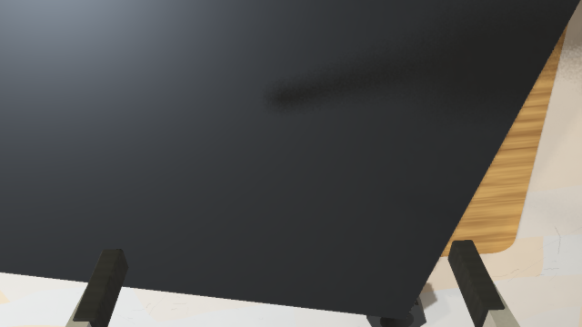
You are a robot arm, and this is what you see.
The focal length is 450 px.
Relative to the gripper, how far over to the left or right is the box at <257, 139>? left by 1.3cm
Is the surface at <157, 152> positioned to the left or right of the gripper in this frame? left
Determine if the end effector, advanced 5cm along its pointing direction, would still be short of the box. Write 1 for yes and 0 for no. 1
